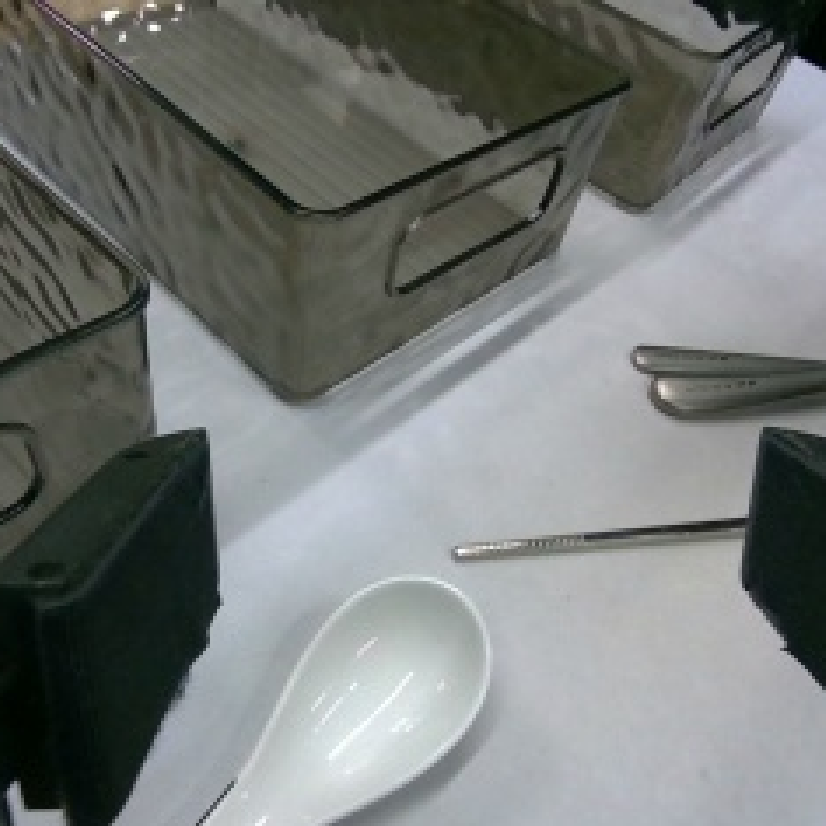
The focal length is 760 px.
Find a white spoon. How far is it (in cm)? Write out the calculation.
Location: (383, 691)
Edges: (285, 690), (418, 774)
Apparent size = sqrt((418 - 285)^2 + (774 - 690)^2) = 157 px
Physical size: about 3.7 cm
Distance = focal length * physical size / apparent size = 760 * 3.7 / 157 = 17.9 cm
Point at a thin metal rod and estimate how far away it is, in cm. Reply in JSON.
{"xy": [705, 530], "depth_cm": 24.5}
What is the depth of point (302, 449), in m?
0.24
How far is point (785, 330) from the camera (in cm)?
31.9
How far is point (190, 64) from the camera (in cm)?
36.5
